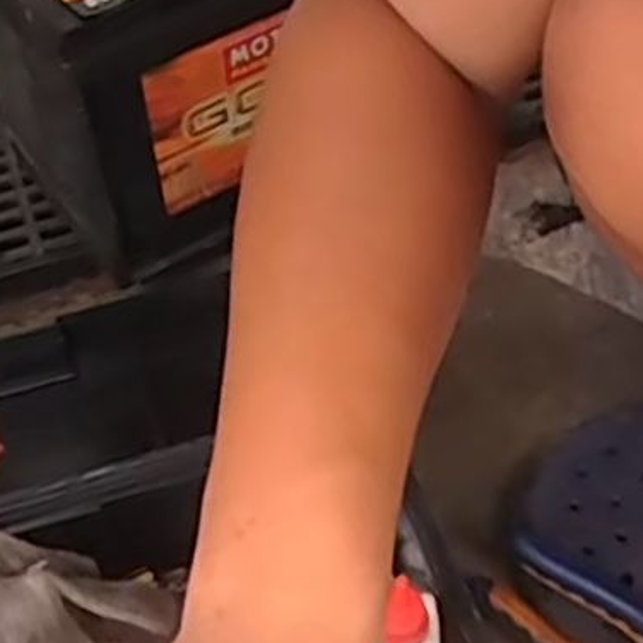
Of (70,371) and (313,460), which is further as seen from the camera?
(70,371)

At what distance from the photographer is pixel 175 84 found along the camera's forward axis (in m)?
0.619

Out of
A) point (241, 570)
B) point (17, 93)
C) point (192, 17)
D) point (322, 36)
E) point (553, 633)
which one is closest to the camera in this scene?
point (241, 570)

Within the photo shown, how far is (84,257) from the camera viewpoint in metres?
0.742

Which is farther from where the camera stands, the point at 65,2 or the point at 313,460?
the point at 65,2

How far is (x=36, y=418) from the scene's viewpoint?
0.683 metres

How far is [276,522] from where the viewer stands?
0.306 m

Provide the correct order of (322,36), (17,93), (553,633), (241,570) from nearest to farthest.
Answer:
(241,570), (322,36), (553,633), (17,93)

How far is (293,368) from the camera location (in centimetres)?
32.7

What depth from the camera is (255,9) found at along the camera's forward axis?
2.015 ft

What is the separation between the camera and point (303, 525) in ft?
1.001

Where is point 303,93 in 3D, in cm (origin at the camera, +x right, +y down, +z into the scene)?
(-0.6, -7.8, 37.0)

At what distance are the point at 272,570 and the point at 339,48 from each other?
0.176 m

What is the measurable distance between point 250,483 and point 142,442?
41.2 centimetres

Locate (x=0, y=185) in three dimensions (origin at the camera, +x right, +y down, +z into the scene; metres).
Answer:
(-0.233, -0.099, 0.780)

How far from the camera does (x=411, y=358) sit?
34.4 cm

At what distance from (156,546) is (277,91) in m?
0.298

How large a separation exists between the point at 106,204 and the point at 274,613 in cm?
41.0

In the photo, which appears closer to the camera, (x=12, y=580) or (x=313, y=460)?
(x=313, y=460)

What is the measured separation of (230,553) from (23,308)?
46.9 cm

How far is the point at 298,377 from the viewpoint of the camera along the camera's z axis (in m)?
0.325

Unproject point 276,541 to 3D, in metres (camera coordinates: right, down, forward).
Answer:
(-0.013, 0.061, 0.303)
